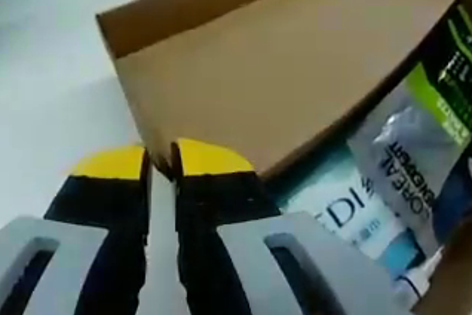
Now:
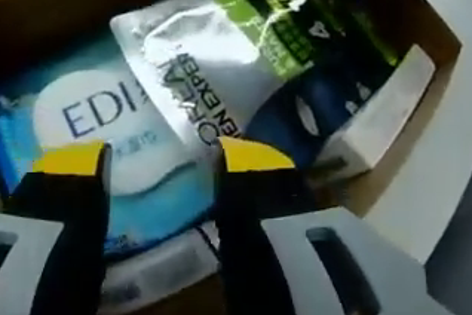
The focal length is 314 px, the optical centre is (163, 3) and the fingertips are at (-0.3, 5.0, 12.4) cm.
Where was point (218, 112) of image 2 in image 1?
[422, 187]
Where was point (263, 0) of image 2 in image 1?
[443, 82]
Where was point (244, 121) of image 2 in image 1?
[438, 188]
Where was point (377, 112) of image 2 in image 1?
out of view
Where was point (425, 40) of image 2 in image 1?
out of view
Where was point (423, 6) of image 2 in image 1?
out of view
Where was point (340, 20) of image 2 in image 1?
out of view
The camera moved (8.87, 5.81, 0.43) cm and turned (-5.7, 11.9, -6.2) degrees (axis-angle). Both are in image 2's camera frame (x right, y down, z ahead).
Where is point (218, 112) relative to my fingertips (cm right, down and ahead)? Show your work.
Same point in image 1: (422, 187)
Lens distortion: too large to triangulate
Estimated depth ≈ 14.8 cm
Right of the camera ≈ 2.8 cm
Down from the camera ≈ 5.4 cm
From the fingertips = (right, down, depth) - fingertips = (2.8, 5.4, 14.8) - (-0.3, 5.0, 12.4) = (3.1, 0.4, 2.4) cm
Would closing now pinch that exact spot? no
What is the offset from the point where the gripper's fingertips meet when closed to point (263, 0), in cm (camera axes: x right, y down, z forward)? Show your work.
Same point in image 1: (443, 82)
Lens distortion: too large to triangulate
Estimated depth ≈ 18.4 cm
Right of the camera ≈ 6.1 cm
Down from the camera ≈ -0.2 cm
From the fingertips = (right, down, depth) - fingertips = (6.1, -0.2, 18.4) - (-0.3, 5.0, 12.4) = (6.4, -5.2, 6.0) cm
Would closing now pinch that exact spot? no
